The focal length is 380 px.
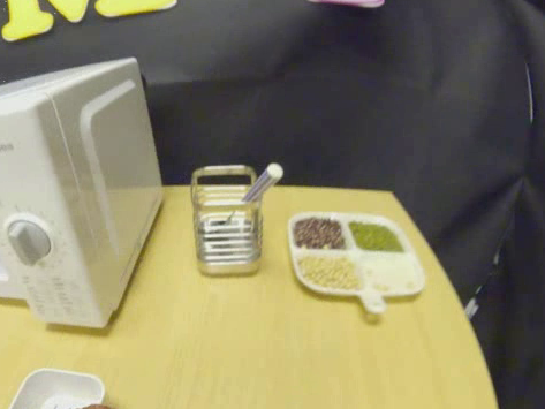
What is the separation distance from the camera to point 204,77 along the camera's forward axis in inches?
24.30

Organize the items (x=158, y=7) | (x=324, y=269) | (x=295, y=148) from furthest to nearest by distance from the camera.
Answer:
1. (x=295, y=148)
2. (x=158, y=7)
3. (x=324, y=269)

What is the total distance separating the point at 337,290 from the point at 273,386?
0.144 metres

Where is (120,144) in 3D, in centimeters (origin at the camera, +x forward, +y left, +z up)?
(37.2, 15.6, 7.7)

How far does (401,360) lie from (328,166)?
0.449 metres

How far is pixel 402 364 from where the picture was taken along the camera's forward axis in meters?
0.321

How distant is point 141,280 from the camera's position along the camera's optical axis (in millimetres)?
401

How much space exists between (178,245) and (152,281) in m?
0.081

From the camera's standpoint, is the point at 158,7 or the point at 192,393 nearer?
the point at 192,393

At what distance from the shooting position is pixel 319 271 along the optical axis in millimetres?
426

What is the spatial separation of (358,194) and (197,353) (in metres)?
0.446

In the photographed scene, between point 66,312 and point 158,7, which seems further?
point 158,7

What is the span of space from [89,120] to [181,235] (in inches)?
9.85

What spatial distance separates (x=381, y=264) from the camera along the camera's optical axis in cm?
44.3

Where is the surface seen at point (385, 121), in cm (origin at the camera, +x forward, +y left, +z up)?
(66.7, -22.8, 18.0)

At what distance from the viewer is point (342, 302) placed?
39.6 centimetres

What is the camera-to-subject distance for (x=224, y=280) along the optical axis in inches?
16.33

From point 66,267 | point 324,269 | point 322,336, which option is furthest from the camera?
point 324,269

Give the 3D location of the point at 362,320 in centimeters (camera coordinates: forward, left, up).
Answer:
(37.2, -10.4, -12.7)

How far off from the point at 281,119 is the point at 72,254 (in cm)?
49.1

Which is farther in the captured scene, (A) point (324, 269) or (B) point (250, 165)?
(B) point (250, 165)

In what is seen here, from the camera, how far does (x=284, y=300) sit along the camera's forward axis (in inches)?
15.44

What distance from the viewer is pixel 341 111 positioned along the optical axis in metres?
0.658
